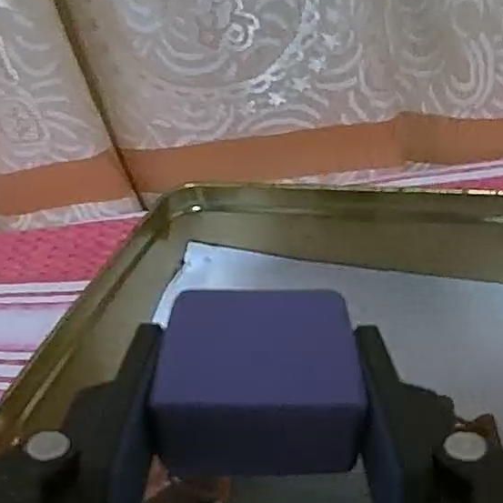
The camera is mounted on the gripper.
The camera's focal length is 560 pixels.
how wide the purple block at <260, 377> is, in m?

Roughly 0.039m.

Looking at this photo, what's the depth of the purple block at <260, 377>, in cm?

Roughly 9.8cm.

